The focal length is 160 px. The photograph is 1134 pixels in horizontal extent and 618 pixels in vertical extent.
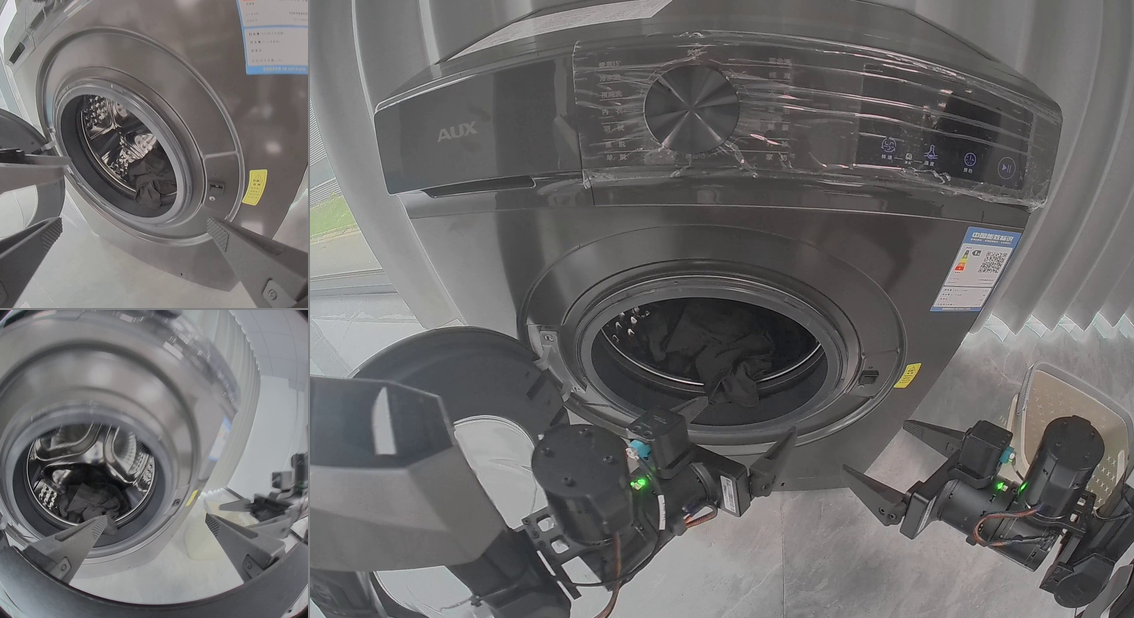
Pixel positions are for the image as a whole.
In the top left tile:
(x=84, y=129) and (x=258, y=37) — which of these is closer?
(x=258, y=37)

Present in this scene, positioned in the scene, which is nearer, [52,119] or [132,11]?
[132,11]

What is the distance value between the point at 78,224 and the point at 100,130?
1.674 ft

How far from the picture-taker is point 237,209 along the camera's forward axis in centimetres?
19.3

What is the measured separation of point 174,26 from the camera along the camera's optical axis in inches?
4.36

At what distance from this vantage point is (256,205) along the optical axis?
174 millimetres

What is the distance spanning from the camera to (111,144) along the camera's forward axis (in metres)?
0.585

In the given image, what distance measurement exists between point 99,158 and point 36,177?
34.3cm

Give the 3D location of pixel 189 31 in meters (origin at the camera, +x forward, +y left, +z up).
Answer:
(0.109, -0.033, 0.102)

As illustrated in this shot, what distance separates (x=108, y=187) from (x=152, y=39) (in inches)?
15.04

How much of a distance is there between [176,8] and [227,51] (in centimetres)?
5.6

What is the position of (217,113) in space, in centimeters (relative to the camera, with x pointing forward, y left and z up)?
(14.4, -6.2, 3.8)

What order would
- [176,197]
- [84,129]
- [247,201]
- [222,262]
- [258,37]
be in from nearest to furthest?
1. [258,37]
2. [247,201]
3. [176,197]
4. [222,262]
5. [84,129]

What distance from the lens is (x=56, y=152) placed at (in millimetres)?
376

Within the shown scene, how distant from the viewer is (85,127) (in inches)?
15.81

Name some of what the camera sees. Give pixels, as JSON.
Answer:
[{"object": "floor", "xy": [128, 294]}]

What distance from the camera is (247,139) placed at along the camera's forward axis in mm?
142
